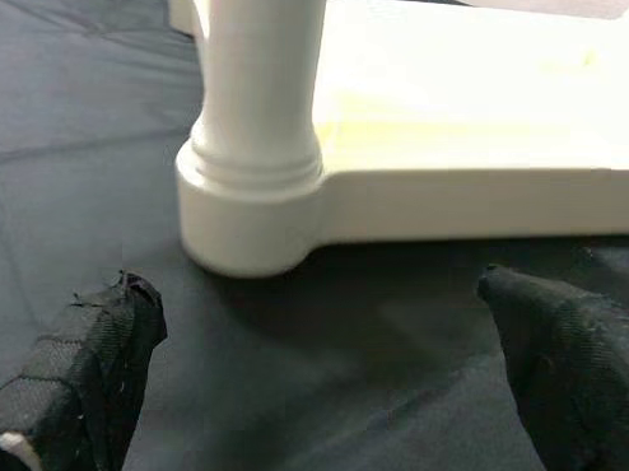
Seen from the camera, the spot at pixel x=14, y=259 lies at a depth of 16.6cm.
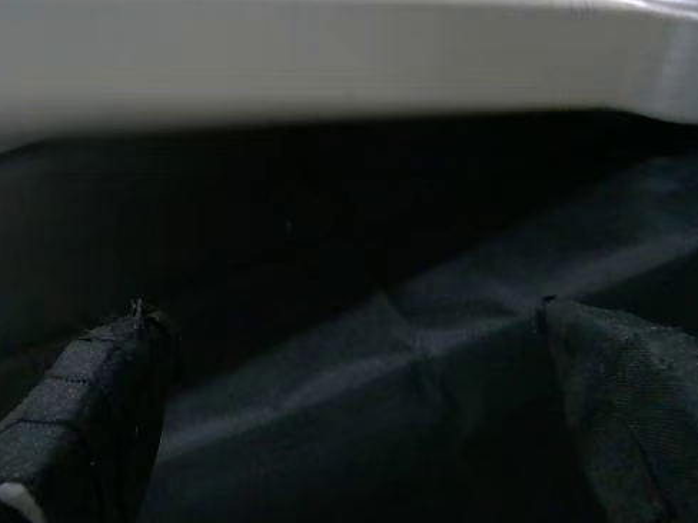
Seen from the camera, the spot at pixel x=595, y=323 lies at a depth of 8.9cm.
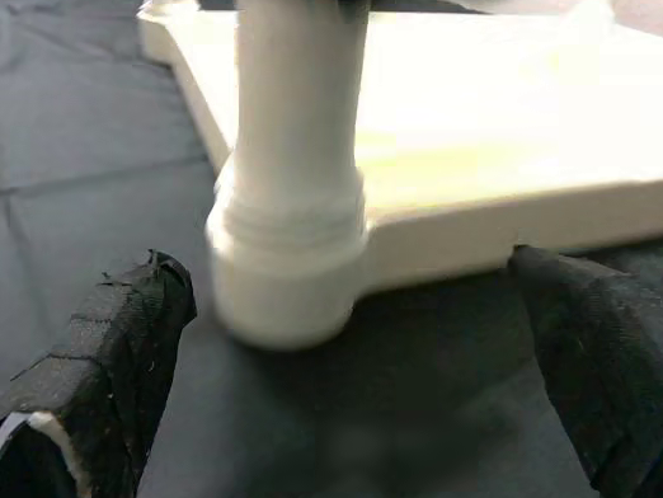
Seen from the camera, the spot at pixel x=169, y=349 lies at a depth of 8.9cm.
